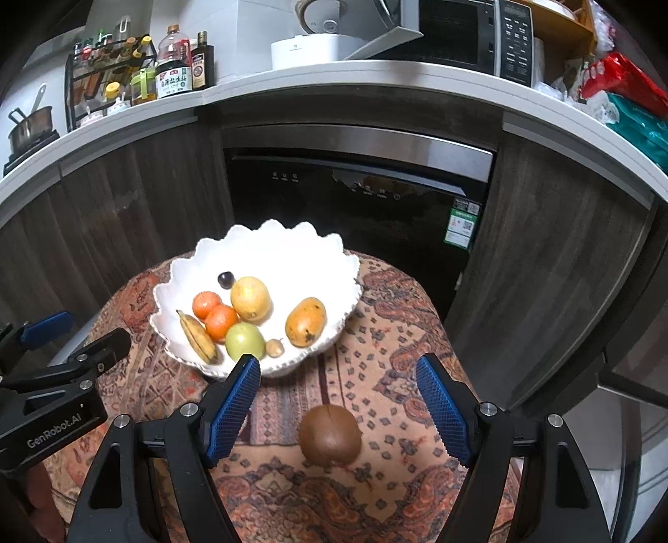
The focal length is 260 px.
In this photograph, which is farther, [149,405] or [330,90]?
[330,90]

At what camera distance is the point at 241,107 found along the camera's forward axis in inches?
17.43

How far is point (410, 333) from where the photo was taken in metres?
0.33

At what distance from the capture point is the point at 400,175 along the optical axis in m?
0.40

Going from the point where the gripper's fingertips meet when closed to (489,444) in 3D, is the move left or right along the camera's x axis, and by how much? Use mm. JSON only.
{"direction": "right", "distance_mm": 43}

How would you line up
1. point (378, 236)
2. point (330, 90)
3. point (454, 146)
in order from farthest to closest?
1. point (378, 236)
2. point (330, 90)
3. point (454, 146)

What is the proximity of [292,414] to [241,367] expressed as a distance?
0.600ft

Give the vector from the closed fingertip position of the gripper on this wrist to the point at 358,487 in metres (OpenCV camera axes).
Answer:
(0.018, 0.152, 0.059)

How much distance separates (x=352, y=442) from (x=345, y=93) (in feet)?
1.58

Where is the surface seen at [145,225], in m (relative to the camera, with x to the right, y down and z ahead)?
(-0.449, -0.145, 0.468)

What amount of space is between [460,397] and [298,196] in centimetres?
52.2

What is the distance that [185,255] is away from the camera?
47.6 cm

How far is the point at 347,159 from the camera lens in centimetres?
42.7

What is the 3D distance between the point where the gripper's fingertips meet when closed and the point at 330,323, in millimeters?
175

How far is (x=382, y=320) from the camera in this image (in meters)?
0.35

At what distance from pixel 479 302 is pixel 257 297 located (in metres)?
0.41

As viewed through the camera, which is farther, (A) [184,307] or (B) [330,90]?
(B) [330,90]

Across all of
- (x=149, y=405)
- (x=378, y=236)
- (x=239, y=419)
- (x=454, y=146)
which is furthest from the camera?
(x=378, y=236)

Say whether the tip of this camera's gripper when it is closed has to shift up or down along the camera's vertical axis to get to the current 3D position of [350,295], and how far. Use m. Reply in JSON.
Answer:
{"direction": "up", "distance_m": 0.027}

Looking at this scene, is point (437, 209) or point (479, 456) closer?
point (479, 456)

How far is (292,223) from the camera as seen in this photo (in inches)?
22.96

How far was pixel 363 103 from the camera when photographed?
343 millimetres

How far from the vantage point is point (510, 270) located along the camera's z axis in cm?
38.5

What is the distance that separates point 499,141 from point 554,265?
233 mm

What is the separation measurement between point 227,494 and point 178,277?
304mm

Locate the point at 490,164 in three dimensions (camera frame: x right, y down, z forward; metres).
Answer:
(0.232, -0.185, 0.305)

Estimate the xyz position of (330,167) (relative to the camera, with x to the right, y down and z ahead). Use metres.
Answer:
(-0.014, -0.227, 0.449)
